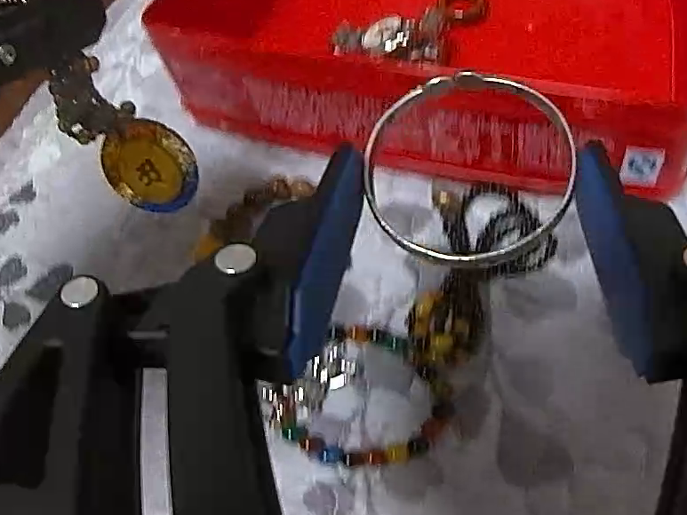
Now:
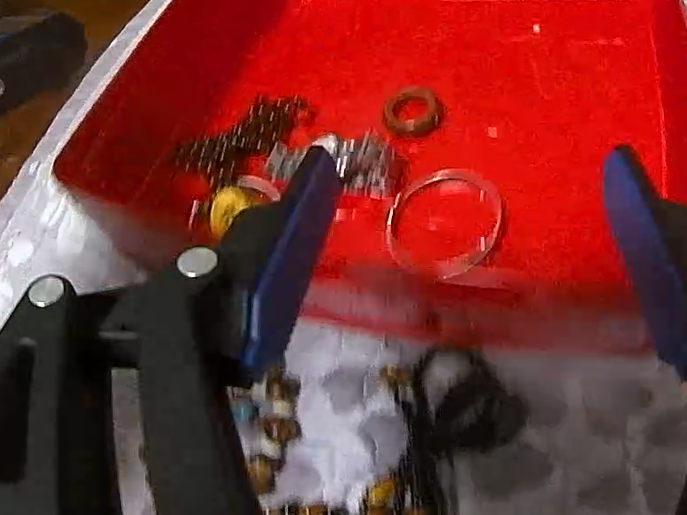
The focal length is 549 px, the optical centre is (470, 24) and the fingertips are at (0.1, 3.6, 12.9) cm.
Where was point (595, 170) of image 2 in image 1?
[615, 66]
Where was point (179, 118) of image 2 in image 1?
out of view
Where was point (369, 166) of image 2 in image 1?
[426, 39]
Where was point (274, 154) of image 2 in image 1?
[338, 30]
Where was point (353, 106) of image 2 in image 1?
out of view
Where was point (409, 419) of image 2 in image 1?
[453, 246]
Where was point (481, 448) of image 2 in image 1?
[514, 274]
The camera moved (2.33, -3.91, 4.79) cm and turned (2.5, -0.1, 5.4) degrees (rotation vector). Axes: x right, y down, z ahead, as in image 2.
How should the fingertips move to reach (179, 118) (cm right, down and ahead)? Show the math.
Match in image 1: out of view, so can't triangulate
Estimated depth ≈ 26.0 cm
Right of the camera ≈ -15.6 cm
Down from the camera ≈ 5.0 cm
From the fingertips = (right, down, depth) − fingertips = (-15.6, 5.0, 26.0) − (0.1, 3.6, 12.9) = (-15.7, 1.4, 13.1) cm
Between the fingers? no
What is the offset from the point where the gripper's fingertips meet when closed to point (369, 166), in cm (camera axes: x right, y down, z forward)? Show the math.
Match in image 1: (426, 39)
Lens distortion: small
Corrected for the turn = (426, 39) rotated by (-2.5, 0.1, -5.4) degrees = (430, 67)
Shift in y = 67 − 166 = -99 px
Pixels from centre = 67 − 24 = 43 px
Depth = (focal length × move down − pixels from centre × move ahead) / shift = (549 × (-3.91) − 43 × 4.79) / (-99) = (-2146.59 − 205.97) / (-99) = -2352.56 / (-99) = 23.8 cm
Right of the camera ≈ -4.6 cm
Down from the camera ≈ 6.4 cm
From the fingertips = (right, down, depth) − fingertips = (-4.6, 6.4, 23.8) − (0.1, 3.6, 12.9) = (-4.7, 2.8, 10.9) cm
Between the fingers? no
